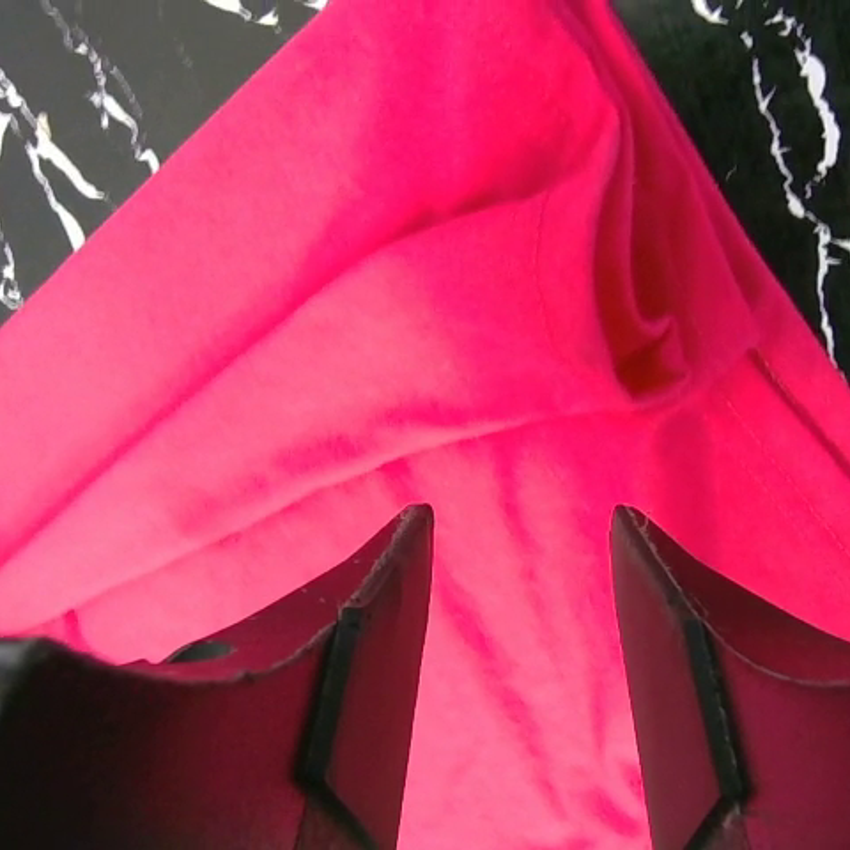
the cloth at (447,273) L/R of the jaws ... Left
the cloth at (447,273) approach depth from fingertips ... 0.068 m
